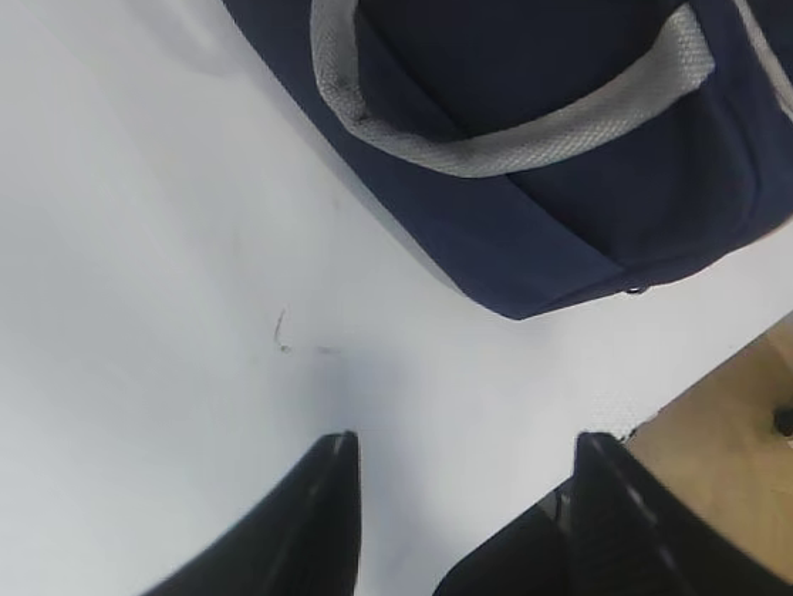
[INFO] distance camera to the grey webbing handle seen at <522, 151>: 9 in
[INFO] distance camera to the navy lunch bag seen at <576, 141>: 9 in
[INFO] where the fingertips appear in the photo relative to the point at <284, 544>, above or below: Above
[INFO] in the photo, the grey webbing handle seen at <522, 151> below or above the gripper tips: Above
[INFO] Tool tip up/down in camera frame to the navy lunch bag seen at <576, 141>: Up
